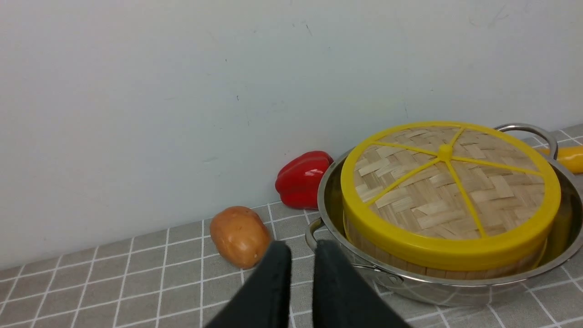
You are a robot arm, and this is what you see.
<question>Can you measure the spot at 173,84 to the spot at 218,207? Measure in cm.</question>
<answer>18.7 cm</answer>
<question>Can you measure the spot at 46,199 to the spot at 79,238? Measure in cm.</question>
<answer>7.3 cm</answer>
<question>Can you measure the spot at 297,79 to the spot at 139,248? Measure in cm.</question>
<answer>29.7 cm</answer>
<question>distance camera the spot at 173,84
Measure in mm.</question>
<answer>465 mm</answer>
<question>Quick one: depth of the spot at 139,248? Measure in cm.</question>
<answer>53.6 cm</answer>
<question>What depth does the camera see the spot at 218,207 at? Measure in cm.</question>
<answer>57.4 cm</answer>
